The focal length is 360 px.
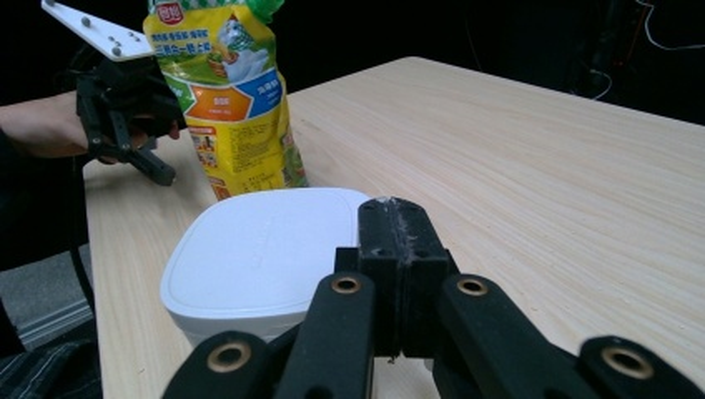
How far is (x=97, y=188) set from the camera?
1.437 feet

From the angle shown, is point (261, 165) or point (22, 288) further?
point (22, 288)

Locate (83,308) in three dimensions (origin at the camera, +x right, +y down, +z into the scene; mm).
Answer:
(-846, 344, 1131)

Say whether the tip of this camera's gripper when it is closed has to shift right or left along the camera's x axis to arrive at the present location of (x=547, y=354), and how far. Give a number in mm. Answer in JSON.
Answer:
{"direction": "right", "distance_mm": 20}

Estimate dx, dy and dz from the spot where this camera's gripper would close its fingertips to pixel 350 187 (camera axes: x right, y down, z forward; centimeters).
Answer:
(-1.1, -1.9, 26.4)

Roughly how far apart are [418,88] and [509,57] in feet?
3.347

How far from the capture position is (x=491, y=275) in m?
0.266

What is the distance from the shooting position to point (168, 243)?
33.5 cm

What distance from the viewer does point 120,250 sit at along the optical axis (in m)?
0.336

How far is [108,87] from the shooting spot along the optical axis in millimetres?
341

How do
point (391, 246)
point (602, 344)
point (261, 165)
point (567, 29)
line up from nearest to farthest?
point (602, 344) → point (391, 246) → point (261, 165) → point (567, 29)

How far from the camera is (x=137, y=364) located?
0.238 meters

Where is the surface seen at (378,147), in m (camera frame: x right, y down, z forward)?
(0.032, -0.064, 0.440)

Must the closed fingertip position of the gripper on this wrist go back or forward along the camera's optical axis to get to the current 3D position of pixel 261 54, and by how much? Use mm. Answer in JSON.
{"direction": "forward", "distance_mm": 153}

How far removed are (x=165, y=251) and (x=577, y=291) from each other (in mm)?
334

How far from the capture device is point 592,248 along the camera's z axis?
276 millimetres

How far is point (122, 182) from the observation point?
443 mm

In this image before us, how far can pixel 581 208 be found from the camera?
313mm

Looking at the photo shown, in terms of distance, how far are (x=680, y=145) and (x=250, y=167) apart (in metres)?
0.436

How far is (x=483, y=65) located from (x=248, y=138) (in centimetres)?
141.7

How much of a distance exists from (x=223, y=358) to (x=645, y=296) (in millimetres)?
285

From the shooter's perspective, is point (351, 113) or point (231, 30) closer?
point (231, 30)

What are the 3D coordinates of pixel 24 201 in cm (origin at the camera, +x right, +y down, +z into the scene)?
(-34.0, 0.3, 37.2)

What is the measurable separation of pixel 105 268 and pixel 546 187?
1.343 feet

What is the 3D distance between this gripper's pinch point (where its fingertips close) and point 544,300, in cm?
19.0

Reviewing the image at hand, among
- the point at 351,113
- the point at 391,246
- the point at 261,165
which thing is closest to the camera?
the point at 391,246

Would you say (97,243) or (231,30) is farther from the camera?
(97,243)
